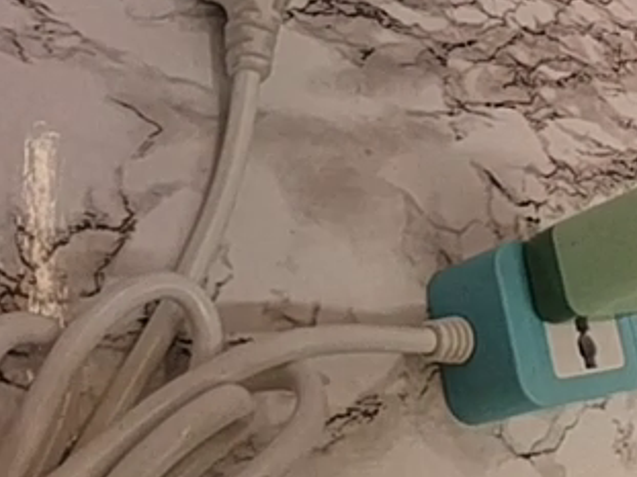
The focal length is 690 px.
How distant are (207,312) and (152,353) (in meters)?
0.019

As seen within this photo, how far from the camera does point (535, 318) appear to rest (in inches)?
7.21

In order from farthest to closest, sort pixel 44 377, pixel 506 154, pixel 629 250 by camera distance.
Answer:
pixel 506 154 > pixel 629 250 > pixel 44 377

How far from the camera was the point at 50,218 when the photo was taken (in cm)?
16.0

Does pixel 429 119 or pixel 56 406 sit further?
pixel 429 119

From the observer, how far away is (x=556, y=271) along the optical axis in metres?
0.177

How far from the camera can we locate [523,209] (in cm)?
24.2

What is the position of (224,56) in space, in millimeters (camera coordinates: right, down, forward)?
(-29, -54, 201)

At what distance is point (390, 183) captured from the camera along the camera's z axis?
0.709 ft

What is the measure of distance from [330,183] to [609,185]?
0.139 meters

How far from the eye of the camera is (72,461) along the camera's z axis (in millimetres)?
121

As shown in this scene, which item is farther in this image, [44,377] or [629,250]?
[629,250]

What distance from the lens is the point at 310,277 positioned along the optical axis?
7.49 inches

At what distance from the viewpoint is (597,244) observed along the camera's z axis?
165 mm

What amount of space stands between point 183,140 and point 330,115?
51mm

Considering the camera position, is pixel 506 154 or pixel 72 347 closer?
pixel 72 347

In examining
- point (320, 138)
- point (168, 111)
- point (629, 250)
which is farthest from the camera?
point (320, 138)

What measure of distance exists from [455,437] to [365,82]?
11.7cm

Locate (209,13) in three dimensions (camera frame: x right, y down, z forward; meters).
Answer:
(-0.034, -0.068, 0.204)

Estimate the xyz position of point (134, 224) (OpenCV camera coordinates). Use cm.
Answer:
(-4.6, -0.3, 17.1)

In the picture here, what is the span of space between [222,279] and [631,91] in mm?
242

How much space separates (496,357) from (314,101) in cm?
9.5

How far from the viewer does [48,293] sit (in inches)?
6.07
